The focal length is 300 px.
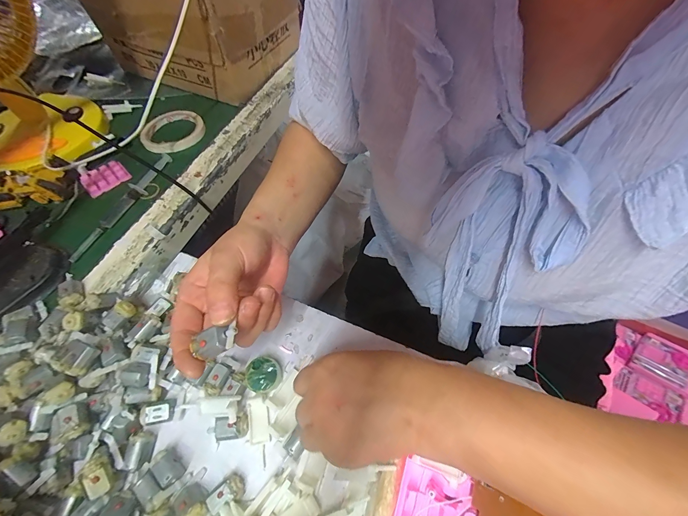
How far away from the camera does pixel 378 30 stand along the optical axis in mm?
206

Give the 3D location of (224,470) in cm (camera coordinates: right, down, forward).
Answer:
(-10.7, 19.1, 26.5)

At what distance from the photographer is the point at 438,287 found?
34.4 cm

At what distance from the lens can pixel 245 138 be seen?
0.48 metres

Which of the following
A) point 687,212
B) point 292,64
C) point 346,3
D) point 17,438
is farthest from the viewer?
point 292,64

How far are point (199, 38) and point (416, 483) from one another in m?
0.61

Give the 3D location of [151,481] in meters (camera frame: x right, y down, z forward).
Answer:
(-0.161, 0.188, 0.249)

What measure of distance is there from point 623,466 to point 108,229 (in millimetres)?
535

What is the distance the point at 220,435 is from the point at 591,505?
26.8cm

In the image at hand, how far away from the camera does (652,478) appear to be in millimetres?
138

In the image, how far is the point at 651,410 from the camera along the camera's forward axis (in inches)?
30.13

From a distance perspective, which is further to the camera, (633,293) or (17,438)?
(17,438)

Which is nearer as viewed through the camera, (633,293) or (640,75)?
(640,75)

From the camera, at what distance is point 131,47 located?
52.8 centimetres

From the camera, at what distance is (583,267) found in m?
0.21

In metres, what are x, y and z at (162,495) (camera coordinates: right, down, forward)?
(-0.148, 0.194, 0.242)

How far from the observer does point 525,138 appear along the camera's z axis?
0.18 metres

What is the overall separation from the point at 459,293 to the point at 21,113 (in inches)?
30.14

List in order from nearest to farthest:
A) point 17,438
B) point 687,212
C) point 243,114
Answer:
point 687,212 → point 17,438 → point 243,114

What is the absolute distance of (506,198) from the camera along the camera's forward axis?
220mm

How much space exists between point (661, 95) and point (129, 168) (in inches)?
22.91

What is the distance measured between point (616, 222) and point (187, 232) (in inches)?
17.91

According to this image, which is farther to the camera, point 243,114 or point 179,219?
point 243,114
